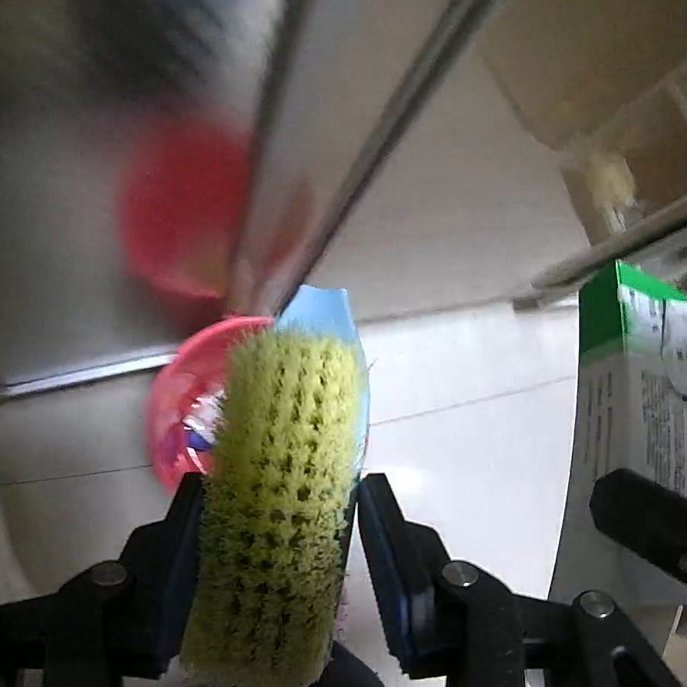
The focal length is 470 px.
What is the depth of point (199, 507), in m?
0.097
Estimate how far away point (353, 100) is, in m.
0.178
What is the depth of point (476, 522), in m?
0.727
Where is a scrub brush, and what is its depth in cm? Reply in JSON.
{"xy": [258, 633], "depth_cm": 8.7}
